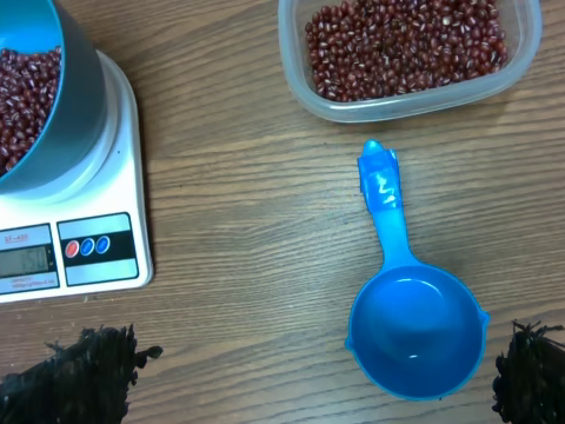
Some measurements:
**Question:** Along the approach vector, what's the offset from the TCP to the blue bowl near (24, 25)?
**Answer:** Approx. 26.2 cm.

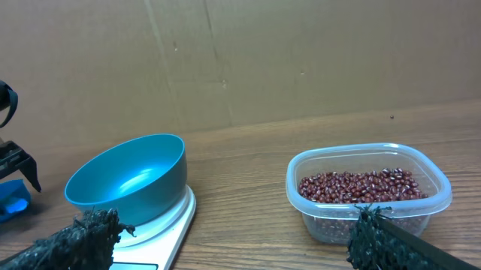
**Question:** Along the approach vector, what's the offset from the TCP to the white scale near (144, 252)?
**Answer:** Approx. 13.9 cm.

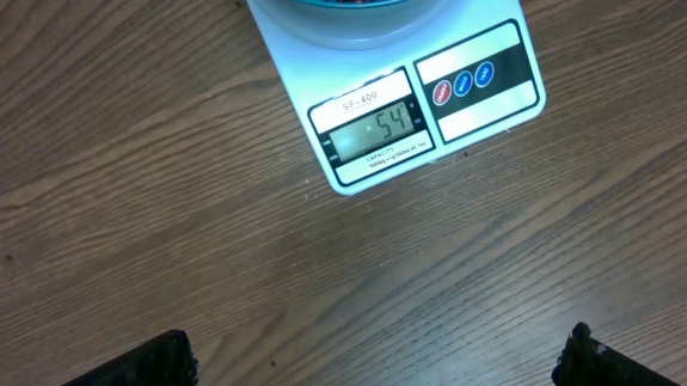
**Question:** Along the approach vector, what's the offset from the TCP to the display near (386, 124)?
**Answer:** Approx. 18.2 cm.

